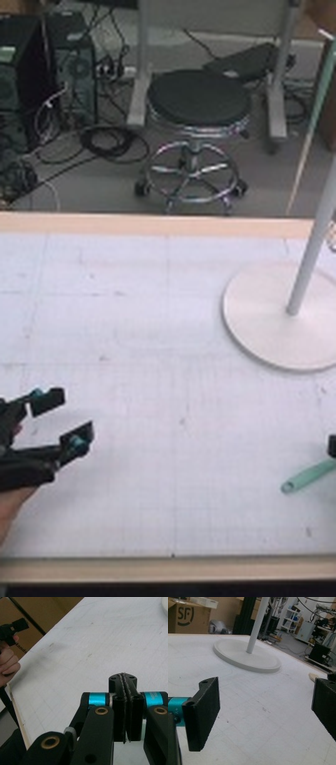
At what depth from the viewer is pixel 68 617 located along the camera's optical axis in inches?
23.23

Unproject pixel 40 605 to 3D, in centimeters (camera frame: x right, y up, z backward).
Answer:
(-50.8, 90.0, -188.5)

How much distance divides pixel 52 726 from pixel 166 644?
0.183 m

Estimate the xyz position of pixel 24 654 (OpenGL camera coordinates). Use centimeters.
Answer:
(-71.3, 32.8, -196.5)

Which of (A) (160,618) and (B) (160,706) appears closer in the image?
(B) (160,706)

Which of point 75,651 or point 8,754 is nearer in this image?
point 75,651

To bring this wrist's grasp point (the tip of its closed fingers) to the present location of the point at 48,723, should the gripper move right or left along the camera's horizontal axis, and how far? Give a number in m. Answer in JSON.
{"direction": "left", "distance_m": 0.074}

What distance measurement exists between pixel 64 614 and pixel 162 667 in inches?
81.16

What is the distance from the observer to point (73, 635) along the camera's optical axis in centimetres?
41.2

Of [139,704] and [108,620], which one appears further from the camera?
[108,620]

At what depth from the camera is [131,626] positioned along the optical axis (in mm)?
253

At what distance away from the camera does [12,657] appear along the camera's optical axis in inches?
15.54

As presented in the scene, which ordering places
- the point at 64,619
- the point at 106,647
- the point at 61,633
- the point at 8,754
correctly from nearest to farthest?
the point at 106,647 < the point at 8,754 < the point at 61,633 < the point at 64,619

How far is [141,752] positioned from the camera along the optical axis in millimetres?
116

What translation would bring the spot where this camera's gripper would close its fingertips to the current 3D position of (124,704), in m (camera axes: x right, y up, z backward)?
(-0.005, -0.005, 0.036)

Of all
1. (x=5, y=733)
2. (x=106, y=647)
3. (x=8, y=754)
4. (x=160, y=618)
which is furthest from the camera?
(x=5, y=733)

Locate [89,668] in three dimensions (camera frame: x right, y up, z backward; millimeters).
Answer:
(11, 20, -249)

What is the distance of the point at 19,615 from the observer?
1.851 m

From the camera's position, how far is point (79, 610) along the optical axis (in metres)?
0.560

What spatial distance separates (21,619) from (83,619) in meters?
0.176

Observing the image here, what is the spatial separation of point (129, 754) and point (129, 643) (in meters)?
0.159

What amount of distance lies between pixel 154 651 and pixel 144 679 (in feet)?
0.146

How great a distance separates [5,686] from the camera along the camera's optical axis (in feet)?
1.529

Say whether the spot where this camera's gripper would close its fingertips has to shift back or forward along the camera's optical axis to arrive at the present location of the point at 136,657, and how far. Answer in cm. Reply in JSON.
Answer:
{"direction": "forward", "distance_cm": 8.3}

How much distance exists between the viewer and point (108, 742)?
0.051m

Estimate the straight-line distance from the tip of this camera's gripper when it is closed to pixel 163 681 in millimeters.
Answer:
64

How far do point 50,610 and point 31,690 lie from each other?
184.3cm
